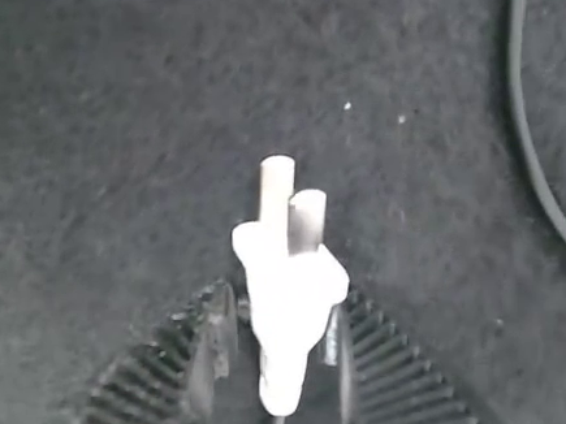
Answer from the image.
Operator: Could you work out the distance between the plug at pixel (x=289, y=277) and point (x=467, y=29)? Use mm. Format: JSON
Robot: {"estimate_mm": 56}
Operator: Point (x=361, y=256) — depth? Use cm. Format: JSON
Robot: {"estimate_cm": 11.9}
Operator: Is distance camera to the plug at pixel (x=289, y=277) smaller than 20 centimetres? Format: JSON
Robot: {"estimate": true}
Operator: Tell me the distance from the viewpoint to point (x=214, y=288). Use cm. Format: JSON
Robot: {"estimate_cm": 11.7}
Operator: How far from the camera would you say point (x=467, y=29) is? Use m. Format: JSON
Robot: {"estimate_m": 0.106}
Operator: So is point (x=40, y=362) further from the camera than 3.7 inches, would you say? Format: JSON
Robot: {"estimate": true}
